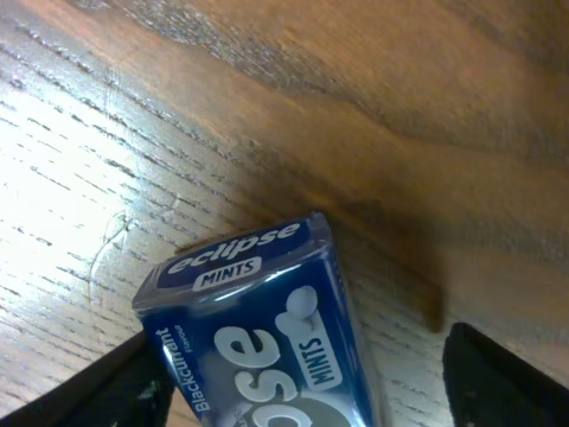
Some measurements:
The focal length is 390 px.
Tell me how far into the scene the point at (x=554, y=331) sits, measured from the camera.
approximately 9.6 cm
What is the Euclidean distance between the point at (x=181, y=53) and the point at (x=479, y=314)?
approximately 9.2 cm
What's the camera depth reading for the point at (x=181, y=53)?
approximately 7.7 cm
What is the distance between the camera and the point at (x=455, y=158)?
approximately 8.2 cm
